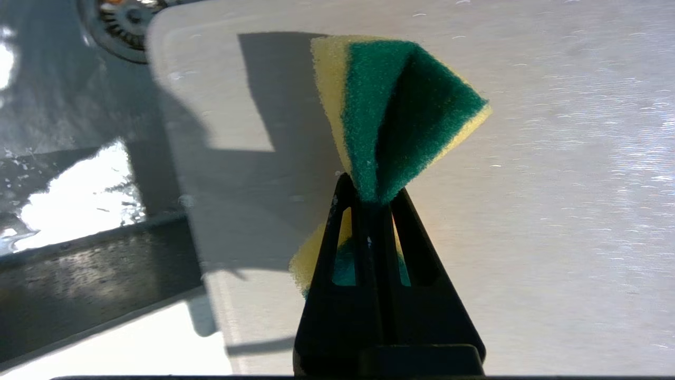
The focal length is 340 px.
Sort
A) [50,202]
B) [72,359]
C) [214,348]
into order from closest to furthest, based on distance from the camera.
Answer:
[72,359]
[214,348]
[50,202]

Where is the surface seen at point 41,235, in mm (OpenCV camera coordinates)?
(-348, 49, 398)

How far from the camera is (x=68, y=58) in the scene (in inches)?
15.76

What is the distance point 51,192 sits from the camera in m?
0.402

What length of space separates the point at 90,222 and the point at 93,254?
45 millimetres

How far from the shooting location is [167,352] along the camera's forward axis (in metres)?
0.295

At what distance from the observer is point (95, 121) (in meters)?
0.424

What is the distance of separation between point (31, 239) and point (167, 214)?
148mm

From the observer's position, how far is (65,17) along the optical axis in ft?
1.296

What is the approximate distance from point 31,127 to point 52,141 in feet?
0.076

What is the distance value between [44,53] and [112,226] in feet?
0.699

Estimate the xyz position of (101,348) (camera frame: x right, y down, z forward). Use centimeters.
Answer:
(-18.3, 11.9, 26.2)

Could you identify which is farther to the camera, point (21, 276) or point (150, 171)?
point (150, 171)

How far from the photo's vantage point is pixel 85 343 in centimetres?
25.5

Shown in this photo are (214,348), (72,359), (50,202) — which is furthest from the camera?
(50,202)

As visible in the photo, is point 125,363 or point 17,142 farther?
point 17,142

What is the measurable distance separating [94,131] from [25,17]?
0.431 ft

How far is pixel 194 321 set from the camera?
30.6cm

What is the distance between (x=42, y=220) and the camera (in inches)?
15.70

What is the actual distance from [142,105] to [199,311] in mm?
302

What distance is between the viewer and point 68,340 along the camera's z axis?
253 millimetres

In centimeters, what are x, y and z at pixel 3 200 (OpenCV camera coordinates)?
(-37.1, 0.8, 37.6)

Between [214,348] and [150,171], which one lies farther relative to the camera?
[150,171]
